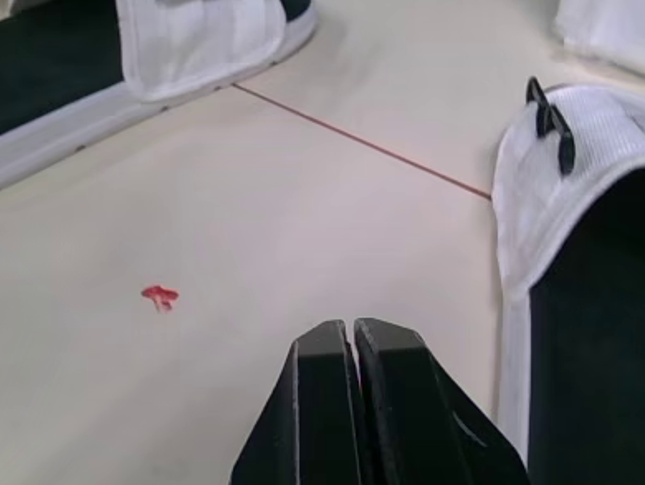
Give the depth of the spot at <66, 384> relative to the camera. 19.2 cm
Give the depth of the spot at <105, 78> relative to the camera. 29.2 cm
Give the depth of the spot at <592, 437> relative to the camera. 18.1 cm
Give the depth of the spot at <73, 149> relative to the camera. 27.8 cm
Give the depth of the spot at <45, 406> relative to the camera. 18.5 cm
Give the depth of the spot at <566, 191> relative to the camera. 21.9 cm
